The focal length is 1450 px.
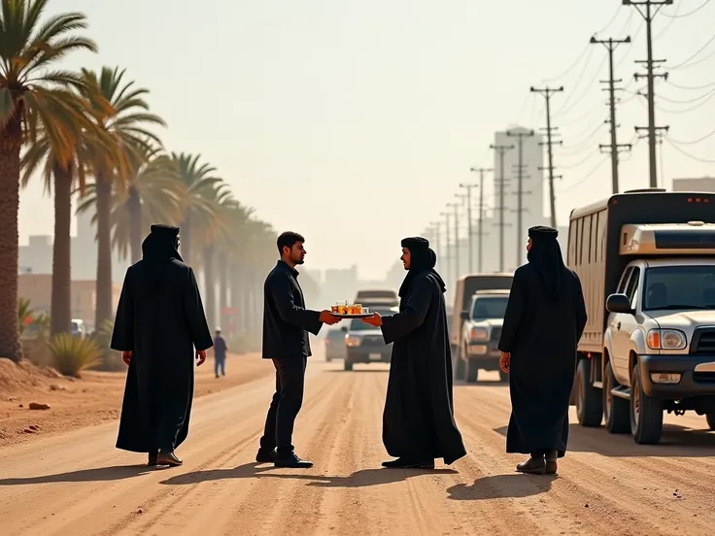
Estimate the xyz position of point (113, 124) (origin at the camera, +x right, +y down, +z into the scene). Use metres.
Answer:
(-8.84, -5.18, 52.56)

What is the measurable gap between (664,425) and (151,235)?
1030cm

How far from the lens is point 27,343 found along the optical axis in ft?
152

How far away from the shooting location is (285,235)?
1393 cm

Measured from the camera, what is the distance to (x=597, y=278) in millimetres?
19953

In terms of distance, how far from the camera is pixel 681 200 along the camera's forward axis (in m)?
19.5

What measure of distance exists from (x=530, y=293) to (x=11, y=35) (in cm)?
2705

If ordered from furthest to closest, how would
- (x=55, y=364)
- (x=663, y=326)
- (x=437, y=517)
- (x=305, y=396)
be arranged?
(x=55, y=364), (x=305, y=396), (x=663, y=326), (x=437, y=517)

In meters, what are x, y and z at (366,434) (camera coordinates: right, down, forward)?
(0.12, 2.13, 18.55)

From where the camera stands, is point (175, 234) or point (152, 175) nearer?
point (175, 234)

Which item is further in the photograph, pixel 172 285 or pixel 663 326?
pixel 663 326

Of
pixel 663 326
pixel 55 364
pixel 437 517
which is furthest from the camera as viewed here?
pixel 55 364

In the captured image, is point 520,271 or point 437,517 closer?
point 437,517

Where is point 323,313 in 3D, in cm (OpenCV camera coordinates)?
(-32, 42, 1356)

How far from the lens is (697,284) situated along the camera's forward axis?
1766cm

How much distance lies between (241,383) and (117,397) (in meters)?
10.7

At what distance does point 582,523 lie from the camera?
395 inches

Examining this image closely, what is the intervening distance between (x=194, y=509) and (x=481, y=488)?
8.73 feet

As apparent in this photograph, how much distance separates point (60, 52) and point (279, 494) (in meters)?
28.9

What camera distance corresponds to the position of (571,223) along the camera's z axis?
2241cm

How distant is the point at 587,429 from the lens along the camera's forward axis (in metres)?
20.2

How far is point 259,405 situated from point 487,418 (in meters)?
6.20

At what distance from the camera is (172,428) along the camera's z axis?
13.5 meters
